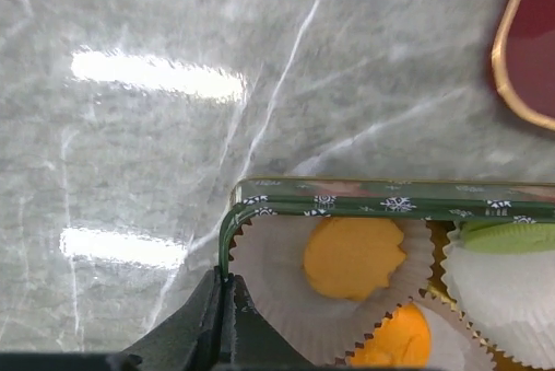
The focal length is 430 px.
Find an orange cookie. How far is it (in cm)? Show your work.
Location: (353, 255)
Edge pixels: (304, 259), (403, 259)
Size in pixels = 403 − 304 = 99 px
Actual size ≈ 3.9 cm
Distance = focal length × actual size / size in pixels = 430 × 3.9 / 99 = 16.9 cm
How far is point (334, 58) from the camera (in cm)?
18.9
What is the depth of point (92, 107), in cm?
19.2
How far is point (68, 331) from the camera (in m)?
0.215
